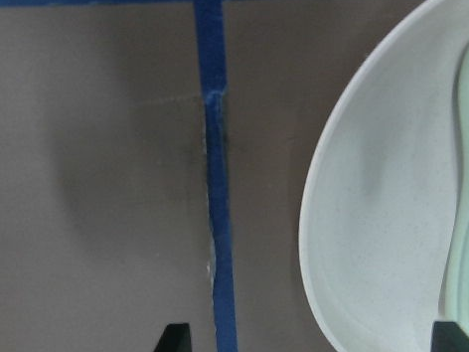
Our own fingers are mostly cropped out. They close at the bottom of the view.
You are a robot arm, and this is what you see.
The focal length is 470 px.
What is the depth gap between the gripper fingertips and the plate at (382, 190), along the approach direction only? In the pointing direction, the distance still to close between the jaws and the plate at (382, 190) is 65 millimetres.
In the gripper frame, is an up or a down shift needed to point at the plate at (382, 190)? In the gripper's own frame, pointing straight at the plate at (382, 190) requires the gripper to move up.
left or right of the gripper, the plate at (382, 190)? The plate at (382, 190) lies to the gripper's right.
